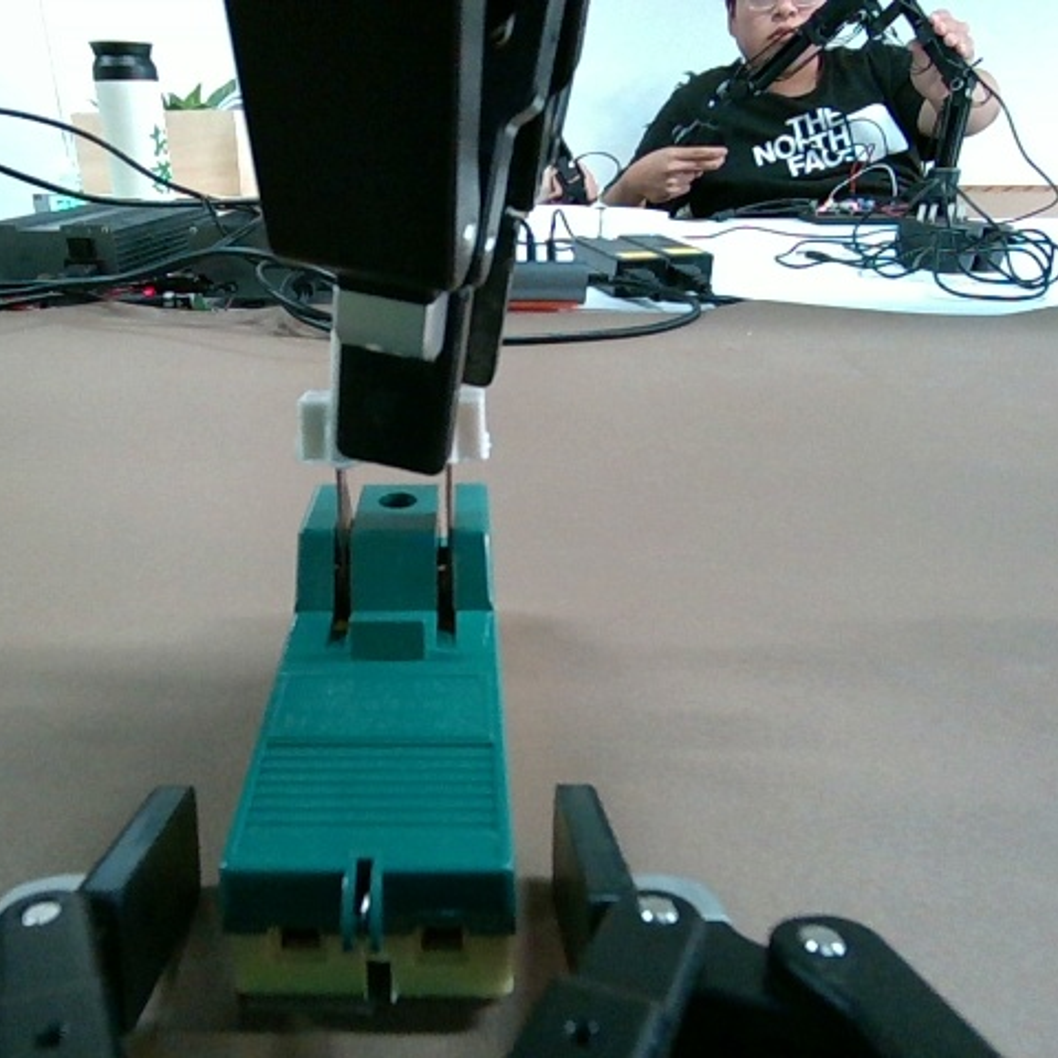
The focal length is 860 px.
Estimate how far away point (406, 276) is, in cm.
12.7
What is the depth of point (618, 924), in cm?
11.0
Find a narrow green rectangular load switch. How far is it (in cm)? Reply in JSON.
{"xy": [371, 847], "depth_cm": 12.7}
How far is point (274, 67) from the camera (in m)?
0.114
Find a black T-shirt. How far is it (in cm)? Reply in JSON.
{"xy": [796, 155], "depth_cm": 137.0}
